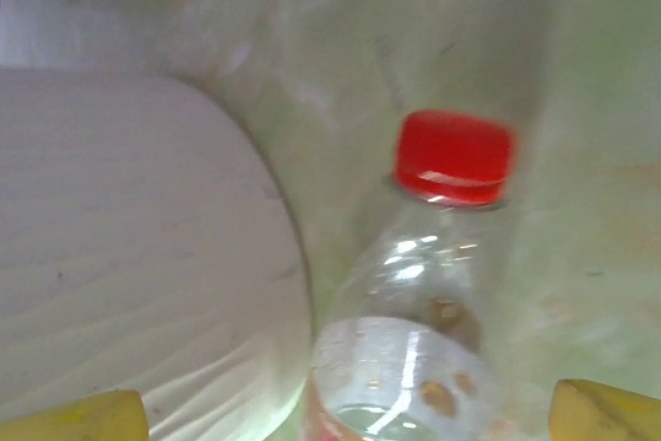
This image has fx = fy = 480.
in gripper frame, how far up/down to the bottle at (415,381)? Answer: 2.8 centimetres down
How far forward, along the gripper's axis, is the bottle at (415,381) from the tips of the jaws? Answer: about 3.7 centimetres
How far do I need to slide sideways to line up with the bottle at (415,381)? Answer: 2.1 centimetres right
